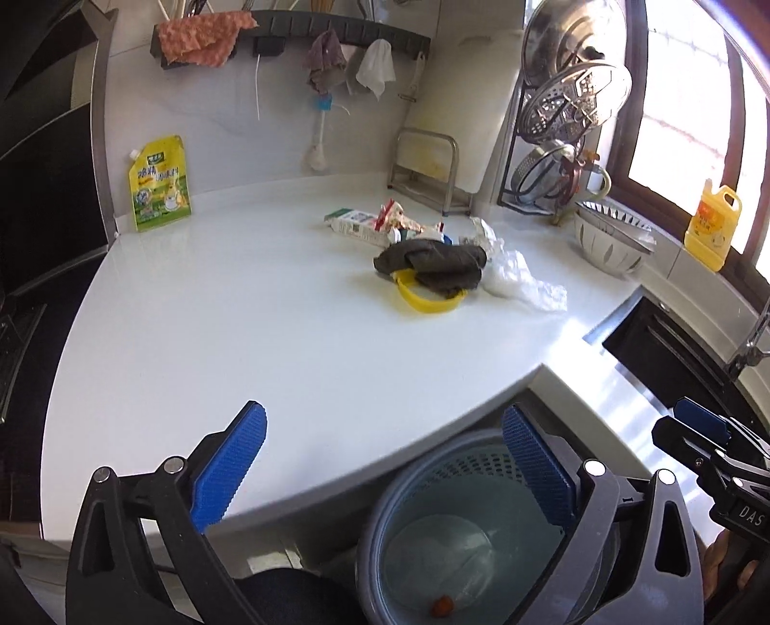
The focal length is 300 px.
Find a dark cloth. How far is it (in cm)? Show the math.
Position in the image: (433, 262)
Edge pixels: (373, 258), (482, 272)
Size in the image = √((482 - 373)² + (272 - 258)²) = 110 px
True size ≈ 12.2 cm
Depth = focal length × true size / size in the image = 300 × 12.2 / 110 = 33.3 cm
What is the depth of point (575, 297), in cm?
38.7
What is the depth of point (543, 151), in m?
0.447
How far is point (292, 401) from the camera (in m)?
0.203
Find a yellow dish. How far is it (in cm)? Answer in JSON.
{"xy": [424, 301], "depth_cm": 30.1}
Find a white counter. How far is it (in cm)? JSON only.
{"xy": [241, 337], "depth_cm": 24.6}
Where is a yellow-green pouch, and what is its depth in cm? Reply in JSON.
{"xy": [159, 185], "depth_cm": 40.3}
